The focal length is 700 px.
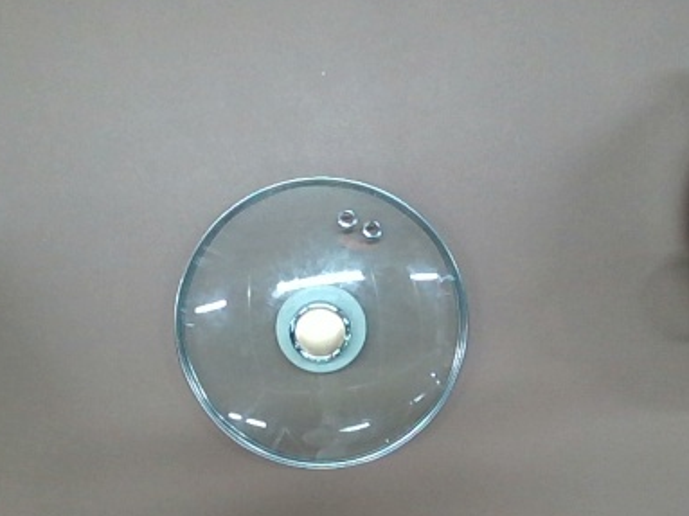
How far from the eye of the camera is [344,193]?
1.878 feet

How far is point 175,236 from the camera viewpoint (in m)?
0.569

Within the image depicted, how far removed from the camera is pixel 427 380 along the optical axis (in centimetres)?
57.5

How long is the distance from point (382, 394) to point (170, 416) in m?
0.178

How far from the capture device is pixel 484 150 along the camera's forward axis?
1.887ft

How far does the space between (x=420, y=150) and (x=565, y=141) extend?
117 millimetres

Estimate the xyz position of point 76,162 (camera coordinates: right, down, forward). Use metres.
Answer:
(-0.216, -0.076, 0.567)

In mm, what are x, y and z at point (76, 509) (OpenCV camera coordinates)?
(-228, 214, 567)

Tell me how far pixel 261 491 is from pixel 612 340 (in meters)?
0.319

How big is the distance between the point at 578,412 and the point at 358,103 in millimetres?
312

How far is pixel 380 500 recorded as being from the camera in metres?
0.574

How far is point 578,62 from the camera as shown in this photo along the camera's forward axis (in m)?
0.576

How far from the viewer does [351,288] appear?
1.876ft

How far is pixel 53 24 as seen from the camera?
1.858 feet

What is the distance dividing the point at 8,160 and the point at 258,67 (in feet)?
0.707

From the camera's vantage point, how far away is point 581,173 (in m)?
0.577

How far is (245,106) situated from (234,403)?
24.1 cm

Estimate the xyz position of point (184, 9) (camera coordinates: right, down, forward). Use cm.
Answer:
(-12.7, -19.4, 56.9)
